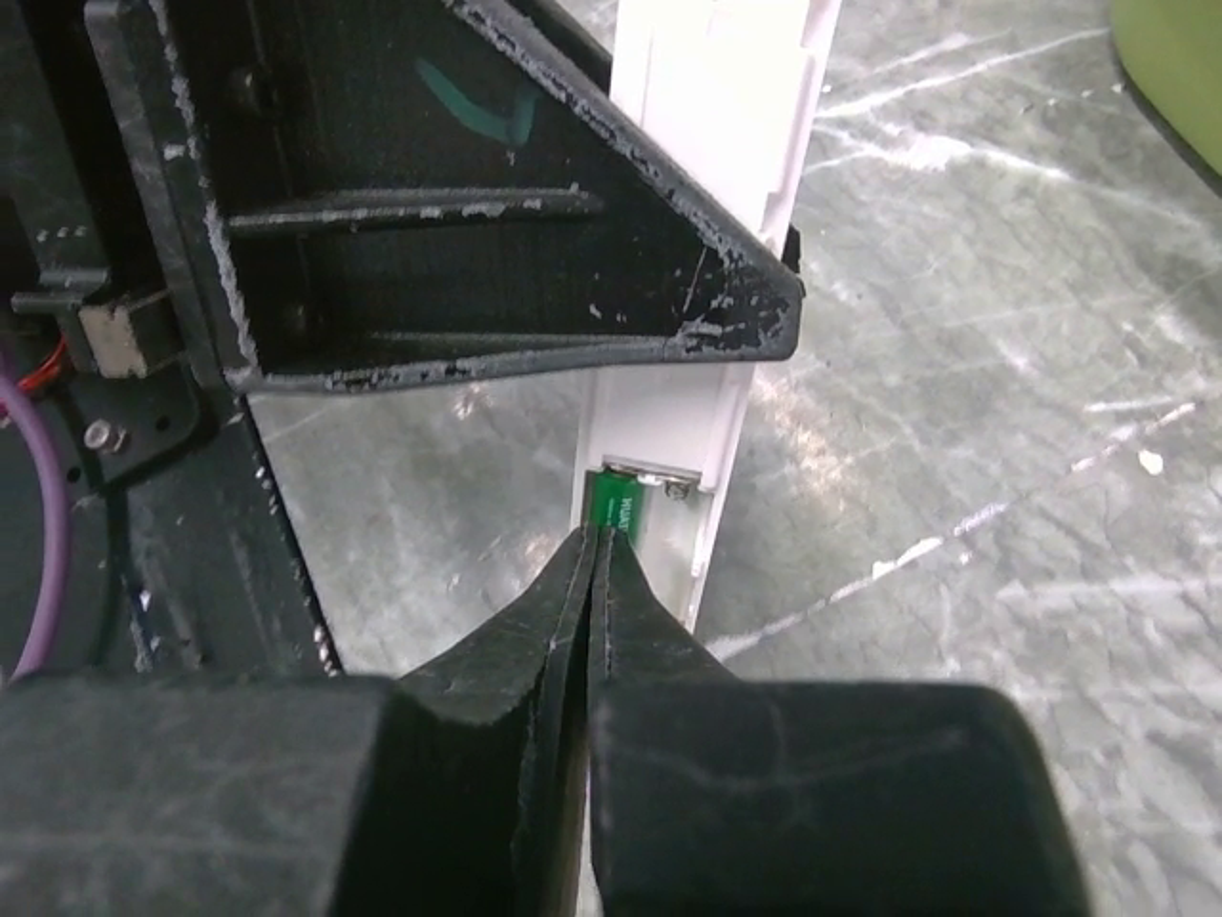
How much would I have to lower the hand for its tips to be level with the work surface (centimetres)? 9.4 centimetres
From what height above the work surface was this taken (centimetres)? 24.0 centimetres
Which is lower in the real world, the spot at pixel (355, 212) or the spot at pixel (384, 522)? the spot at pixel (384, 522)
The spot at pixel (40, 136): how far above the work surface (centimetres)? 17.6 centimetres
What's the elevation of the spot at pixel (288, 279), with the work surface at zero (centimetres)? 15.3 centimetres
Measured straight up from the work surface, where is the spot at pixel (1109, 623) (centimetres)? 0.0 centimetres
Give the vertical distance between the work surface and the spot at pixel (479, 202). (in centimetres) 15.4 centimetres
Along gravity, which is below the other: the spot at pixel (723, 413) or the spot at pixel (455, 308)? the spot at pixel (723, 413)
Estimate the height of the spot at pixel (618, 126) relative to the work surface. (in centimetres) 15.6 centimetres
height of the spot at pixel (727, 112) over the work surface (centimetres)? 14.9 centimetres
